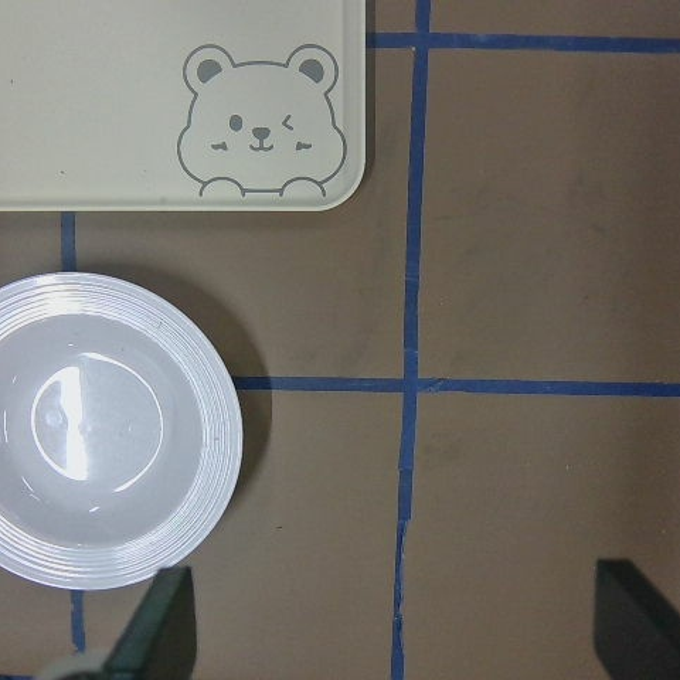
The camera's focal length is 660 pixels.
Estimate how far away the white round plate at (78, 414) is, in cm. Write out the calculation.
Actual size ≈ 22.4 cm
Opposite edges: (79, 274), (79, 588)
Size in pixels = 588 − 274 = 314 px
Distance = focal length × actual size ÷ size in pixels = 660 × 22.4 ÷ 314 = 47.1 cm
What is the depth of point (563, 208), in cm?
46.2
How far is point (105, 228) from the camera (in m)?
0.463
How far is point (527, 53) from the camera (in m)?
0.448
